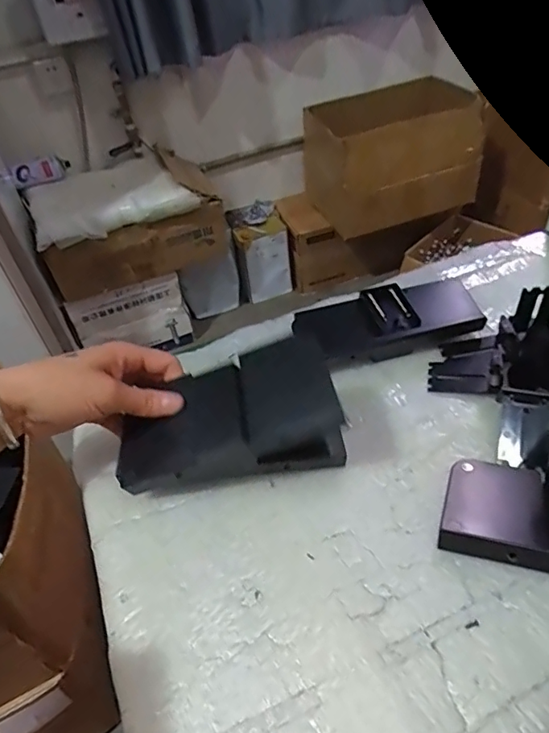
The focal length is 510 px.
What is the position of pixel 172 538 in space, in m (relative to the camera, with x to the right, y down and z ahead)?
(-0.072, 0.121, 0.355)

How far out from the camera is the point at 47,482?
0.818m

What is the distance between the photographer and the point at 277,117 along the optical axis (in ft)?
5.367

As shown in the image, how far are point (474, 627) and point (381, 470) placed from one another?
11.7 centimetres

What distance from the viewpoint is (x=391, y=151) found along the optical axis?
1.444 meters

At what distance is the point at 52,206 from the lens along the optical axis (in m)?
1.353

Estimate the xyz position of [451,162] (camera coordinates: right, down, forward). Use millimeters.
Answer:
(530, -612, 1515)

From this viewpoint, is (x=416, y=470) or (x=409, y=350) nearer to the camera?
(x=416, y=470)

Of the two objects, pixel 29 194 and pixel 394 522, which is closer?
pixel 394 522

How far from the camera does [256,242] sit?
5.518 feet

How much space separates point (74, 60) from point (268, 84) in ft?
1.862

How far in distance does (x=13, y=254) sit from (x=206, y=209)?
1.718 ft

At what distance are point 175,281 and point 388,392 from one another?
4.094 feet

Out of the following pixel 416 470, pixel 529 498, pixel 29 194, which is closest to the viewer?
pixel 529 498

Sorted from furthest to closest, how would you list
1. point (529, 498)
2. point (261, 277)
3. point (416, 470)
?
point (261, 277), point (416, 470), point (529, 498)

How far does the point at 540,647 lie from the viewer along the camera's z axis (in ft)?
0.940

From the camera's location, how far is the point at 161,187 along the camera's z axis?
1.337 m

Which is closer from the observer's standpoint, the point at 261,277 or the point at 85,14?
the point at 85,14

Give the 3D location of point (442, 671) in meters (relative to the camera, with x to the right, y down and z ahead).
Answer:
(0.094, 0.171, 0.283)

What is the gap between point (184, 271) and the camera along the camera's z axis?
1577 millimetres

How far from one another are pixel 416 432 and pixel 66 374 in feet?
0.863

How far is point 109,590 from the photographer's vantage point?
33.9 cm

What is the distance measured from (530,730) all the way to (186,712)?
181mm
